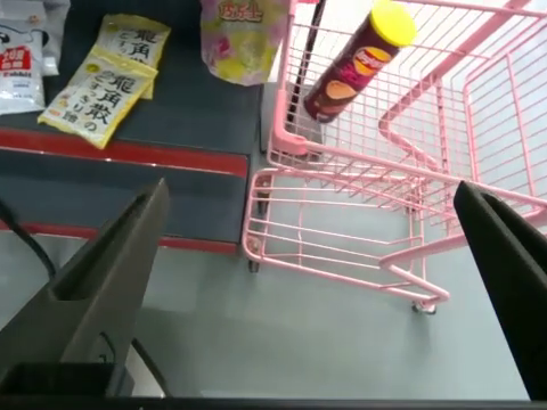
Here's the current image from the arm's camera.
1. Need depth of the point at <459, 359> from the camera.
118.1 centimetres.
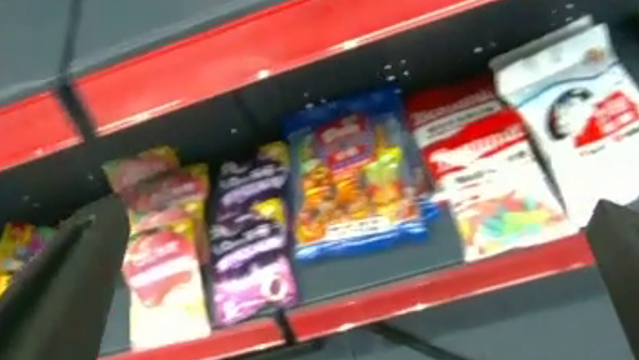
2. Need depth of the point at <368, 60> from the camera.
82.5 centimetres.
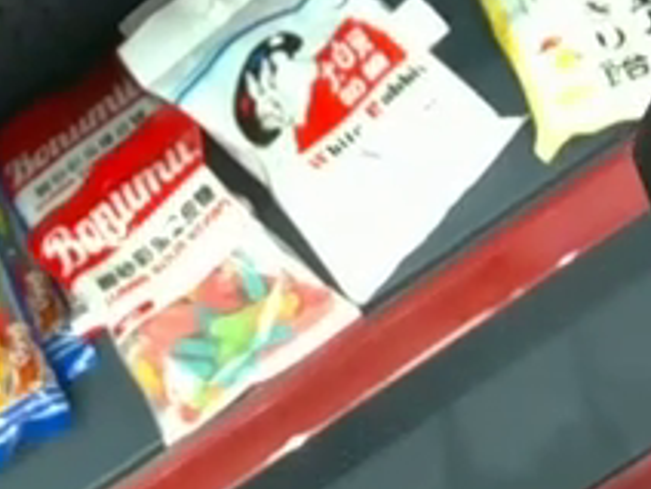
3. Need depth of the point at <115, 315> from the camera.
56.7 centimetres.
